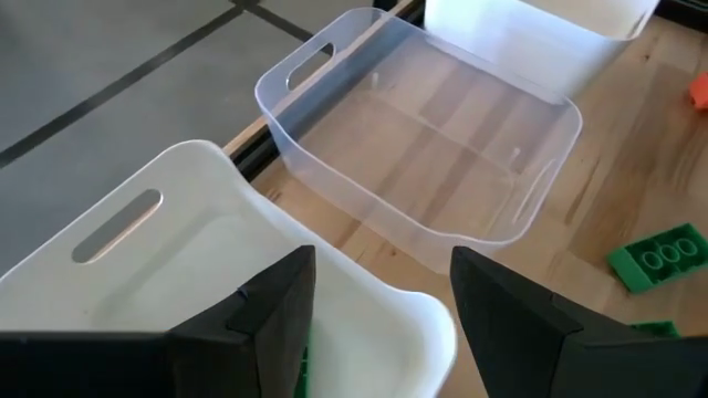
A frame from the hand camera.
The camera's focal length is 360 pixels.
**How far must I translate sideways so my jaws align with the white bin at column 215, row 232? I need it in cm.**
Left: 11.8 cm.

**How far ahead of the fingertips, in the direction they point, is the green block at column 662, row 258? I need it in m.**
0.129 m.

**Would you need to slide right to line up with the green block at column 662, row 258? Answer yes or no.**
Yes.

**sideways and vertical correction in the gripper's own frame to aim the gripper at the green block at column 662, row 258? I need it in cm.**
Right: 20.8 cm and down: 6.8 cm.

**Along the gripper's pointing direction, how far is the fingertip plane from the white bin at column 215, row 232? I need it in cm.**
15.1 cm.

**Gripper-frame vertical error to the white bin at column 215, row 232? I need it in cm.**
Down: 5.9 cm.

